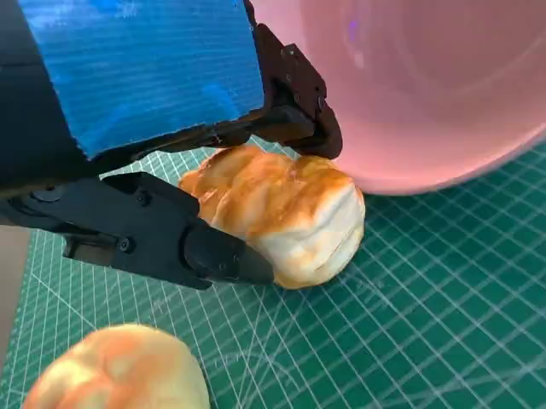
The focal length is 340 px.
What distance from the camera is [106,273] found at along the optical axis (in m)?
0.23

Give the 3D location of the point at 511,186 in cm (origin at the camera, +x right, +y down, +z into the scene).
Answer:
(11.4, -1.0, 15.8)

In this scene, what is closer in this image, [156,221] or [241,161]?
[156,221]

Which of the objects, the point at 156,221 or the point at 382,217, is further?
the point at 382,217

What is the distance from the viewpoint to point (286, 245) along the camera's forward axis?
12.5 centimetres

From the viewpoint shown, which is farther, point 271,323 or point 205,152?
point 205,152

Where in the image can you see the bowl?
[426,85]

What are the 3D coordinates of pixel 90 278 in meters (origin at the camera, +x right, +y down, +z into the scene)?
(-0.129, 0.051, 0.236)

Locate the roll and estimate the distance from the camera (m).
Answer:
(282, 212), 0.127 m

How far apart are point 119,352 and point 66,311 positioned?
121 millimetres

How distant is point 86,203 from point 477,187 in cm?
16.9

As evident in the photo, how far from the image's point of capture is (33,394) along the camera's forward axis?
12.7 centimetres

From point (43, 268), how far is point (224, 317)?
186mm

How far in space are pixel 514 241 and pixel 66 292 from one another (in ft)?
0.89

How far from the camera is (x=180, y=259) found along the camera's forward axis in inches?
3.63

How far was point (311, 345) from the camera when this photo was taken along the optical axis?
0.477ft

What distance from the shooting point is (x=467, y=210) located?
0.16 m

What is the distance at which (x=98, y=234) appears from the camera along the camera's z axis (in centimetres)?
7.7

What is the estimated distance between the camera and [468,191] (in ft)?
0.54
